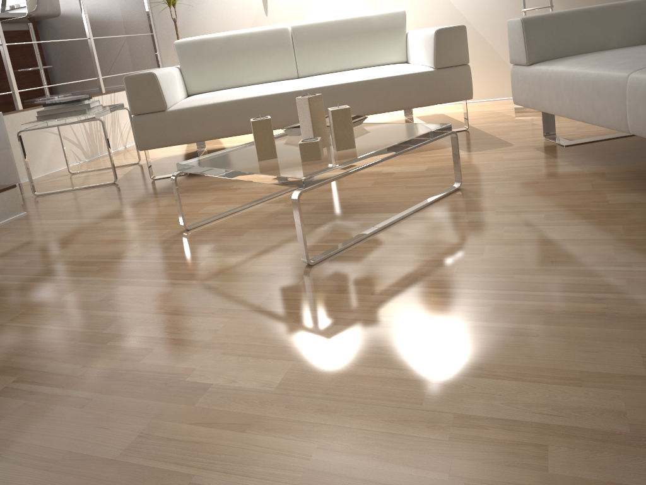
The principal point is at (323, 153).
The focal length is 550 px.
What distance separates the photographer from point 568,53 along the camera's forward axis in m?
2.35

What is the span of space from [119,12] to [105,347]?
4.27 metres

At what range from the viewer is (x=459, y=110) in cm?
377

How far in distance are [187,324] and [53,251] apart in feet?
3.21

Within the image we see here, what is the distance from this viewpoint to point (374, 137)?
1945 millimetres

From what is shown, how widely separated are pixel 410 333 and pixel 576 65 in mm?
1334

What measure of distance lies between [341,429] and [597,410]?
1.30 feet

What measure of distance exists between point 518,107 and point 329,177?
2.18 meters

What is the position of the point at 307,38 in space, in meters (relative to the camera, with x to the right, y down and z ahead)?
(-0.10, -0.72, 3.41)

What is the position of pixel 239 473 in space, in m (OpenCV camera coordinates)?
(-0.13, 0.48, 0.83)

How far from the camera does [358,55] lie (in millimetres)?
3423

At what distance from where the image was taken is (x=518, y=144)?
2.58 metres

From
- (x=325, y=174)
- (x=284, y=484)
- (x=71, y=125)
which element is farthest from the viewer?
(x=71, y=125)

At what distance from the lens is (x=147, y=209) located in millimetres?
2422

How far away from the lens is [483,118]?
3.36m

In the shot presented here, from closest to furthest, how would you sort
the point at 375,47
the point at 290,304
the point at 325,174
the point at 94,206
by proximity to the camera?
the point at 290,304 → the point at 325,174 → the point at 94,206 → the point at 375,47

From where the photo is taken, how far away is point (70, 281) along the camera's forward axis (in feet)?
5.59

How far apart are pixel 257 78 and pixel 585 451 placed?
288cm

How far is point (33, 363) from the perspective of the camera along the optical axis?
1.24 meters

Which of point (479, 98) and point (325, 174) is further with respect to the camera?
point (479, 98)

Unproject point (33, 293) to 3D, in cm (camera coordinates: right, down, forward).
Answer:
(-87, 42, 166)

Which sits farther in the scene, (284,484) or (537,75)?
(537,75)

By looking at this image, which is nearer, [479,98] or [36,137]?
[36,137]
